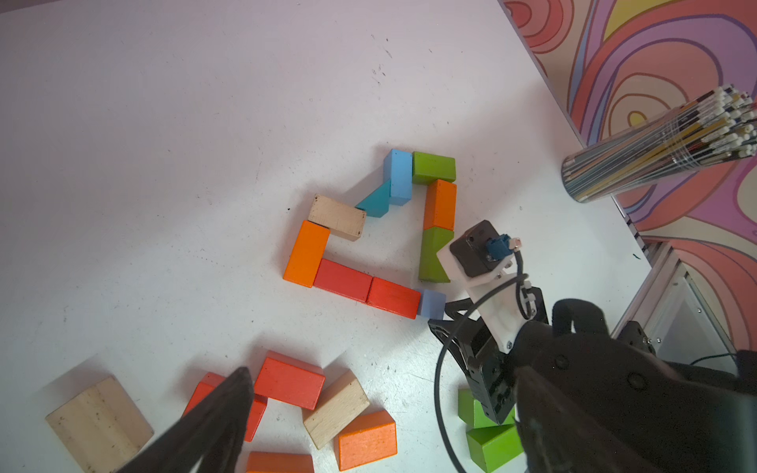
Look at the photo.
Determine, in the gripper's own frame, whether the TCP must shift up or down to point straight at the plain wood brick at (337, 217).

Down.

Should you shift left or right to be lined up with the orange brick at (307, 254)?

Left.

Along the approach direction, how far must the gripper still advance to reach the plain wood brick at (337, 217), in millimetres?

199 mm.

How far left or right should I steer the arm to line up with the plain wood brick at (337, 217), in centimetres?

4.5 cm left.

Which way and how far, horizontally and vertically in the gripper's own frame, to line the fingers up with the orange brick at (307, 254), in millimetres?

73 mm left / 51 mm down.

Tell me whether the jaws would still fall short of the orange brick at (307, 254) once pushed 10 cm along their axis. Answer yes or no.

Yes.

